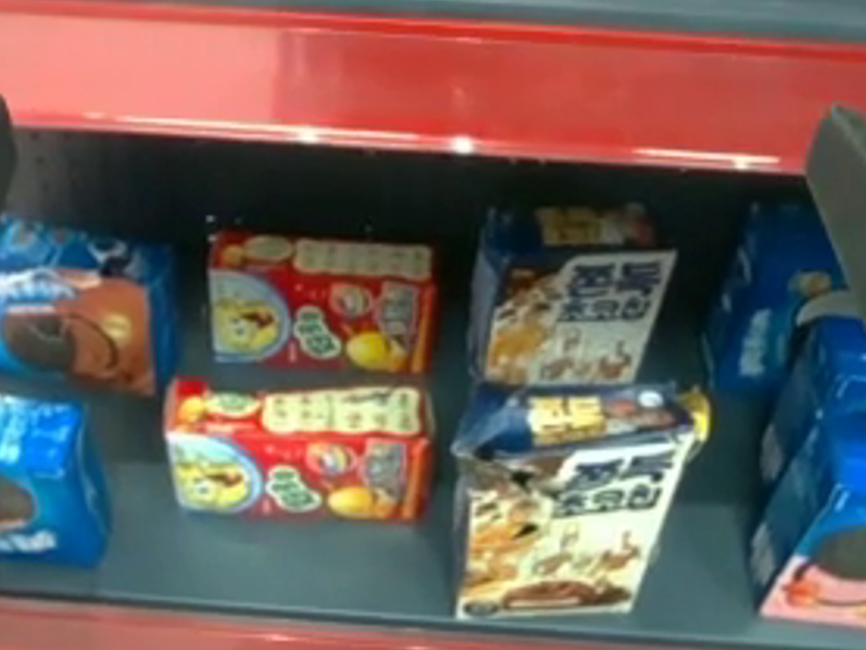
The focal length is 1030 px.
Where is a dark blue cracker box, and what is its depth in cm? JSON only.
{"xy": [70, 320], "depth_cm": 68.5}
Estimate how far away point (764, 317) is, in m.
0.684
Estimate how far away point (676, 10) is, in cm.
31.5
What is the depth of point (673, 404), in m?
0.527
